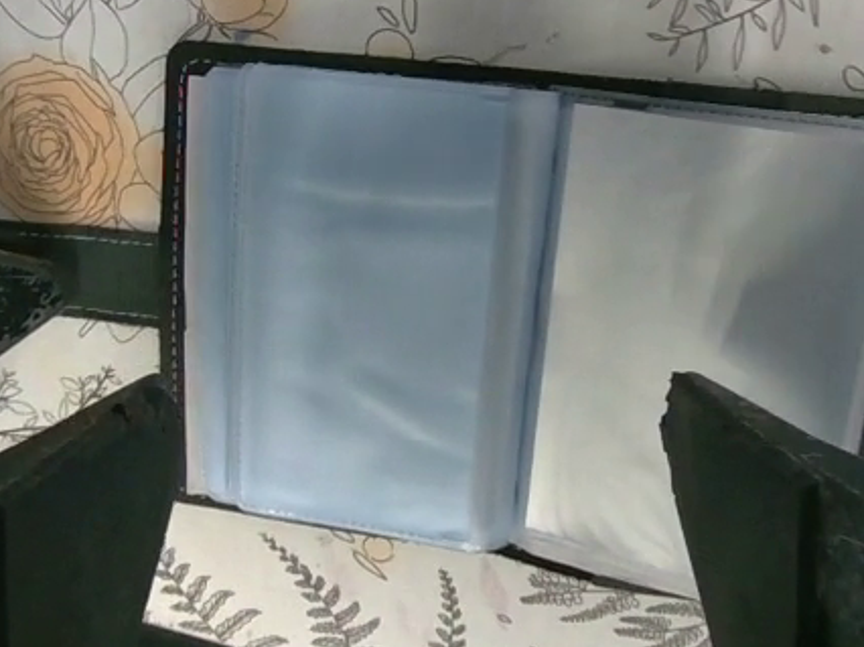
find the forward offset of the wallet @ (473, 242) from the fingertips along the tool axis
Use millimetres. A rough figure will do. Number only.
34

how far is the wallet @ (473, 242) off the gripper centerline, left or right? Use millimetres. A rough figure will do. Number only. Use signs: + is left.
-10

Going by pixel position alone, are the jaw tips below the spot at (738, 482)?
no

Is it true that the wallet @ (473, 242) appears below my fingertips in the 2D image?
no

